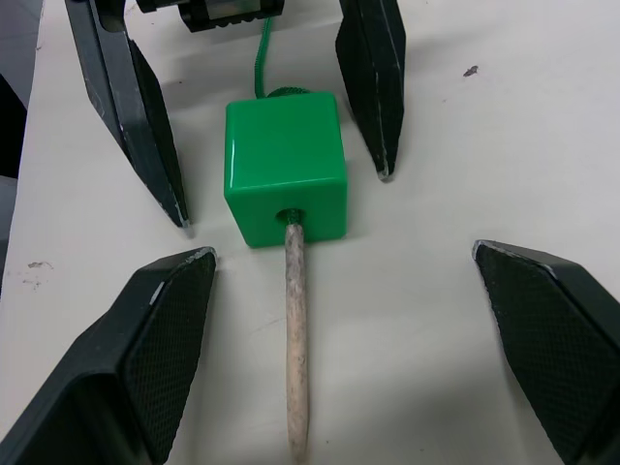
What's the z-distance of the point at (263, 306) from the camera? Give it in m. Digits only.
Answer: 0.100
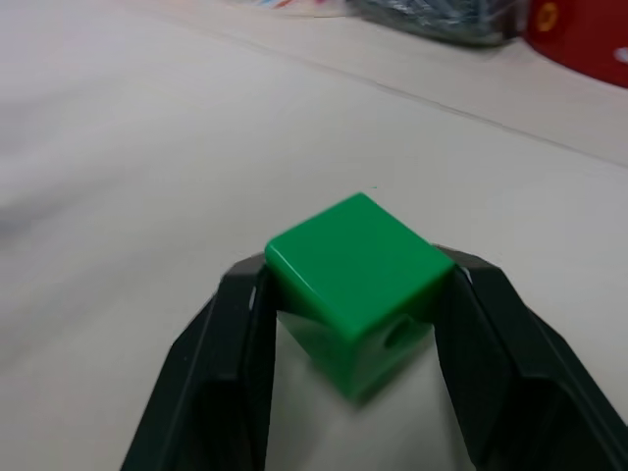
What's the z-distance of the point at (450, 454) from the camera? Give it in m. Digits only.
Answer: 0.084
